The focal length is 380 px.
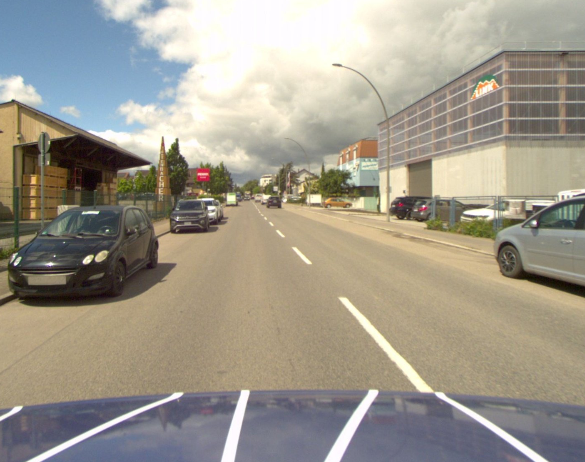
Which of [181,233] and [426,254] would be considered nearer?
[426,254]

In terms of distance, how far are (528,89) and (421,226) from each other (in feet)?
65.9

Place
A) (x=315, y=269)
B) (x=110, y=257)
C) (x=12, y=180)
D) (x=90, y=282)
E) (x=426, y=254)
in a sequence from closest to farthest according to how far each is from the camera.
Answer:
(x=90, y=282), (x=110, y=257), (x=315, y=269), (x=426, y=254), (x=12, y=180)

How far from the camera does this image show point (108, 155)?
2994 centimetres

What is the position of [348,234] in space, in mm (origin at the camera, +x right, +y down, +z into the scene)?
(2410, 131, 17777)

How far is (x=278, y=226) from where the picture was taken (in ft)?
73.1

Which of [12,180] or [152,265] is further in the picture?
[12,180]

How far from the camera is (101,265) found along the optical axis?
219 inches

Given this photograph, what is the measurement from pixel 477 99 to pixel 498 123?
3460 mm

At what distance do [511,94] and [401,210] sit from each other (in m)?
17.3

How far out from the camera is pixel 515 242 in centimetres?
781

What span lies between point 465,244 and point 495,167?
19.8 metres

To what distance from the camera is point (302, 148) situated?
53585 mm

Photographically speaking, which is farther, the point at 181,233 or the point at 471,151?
the point at 471,151

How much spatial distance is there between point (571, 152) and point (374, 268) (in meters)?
28.6

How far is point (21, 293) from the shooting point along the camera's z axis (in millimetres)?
4811

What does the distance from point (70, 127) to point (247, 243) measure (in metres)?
17.8

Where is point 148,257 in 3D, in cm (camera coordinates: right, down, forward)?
(-312, 56, 788)

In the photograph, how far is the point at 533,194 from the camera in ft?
99.0

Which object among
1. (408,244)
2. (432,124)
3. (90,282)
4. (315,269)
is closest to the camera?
(90,282)

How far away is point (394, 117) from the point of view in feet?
164

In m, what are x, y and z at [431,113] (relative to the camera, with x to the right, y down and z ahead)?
(14.01, -12.17, 40.15)

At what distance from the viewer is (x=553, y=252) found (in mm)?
6819
